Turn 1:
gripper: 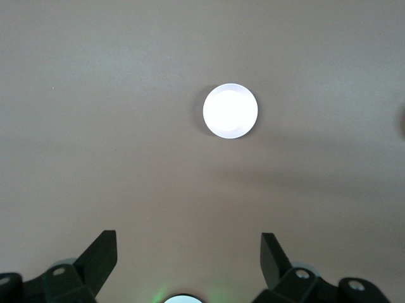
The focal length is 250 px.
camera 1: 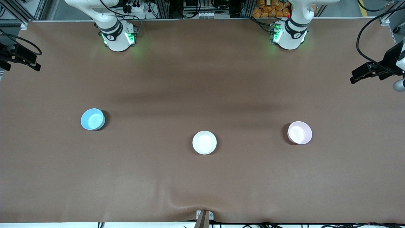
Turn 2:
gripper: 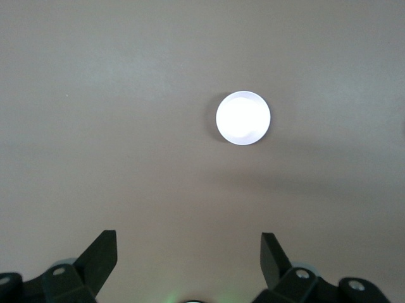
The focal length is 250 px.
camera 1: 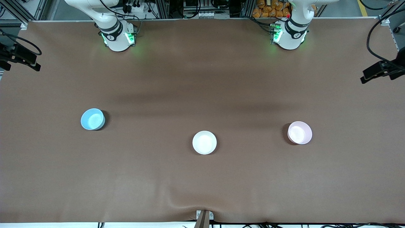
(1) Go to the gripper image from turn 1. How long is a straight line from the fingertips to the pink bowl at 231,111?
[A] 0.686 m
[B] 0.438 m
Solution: B
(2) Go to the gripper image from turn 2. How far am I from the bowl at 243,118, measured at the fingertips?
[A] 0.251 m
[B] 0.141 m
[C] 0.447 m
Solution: C
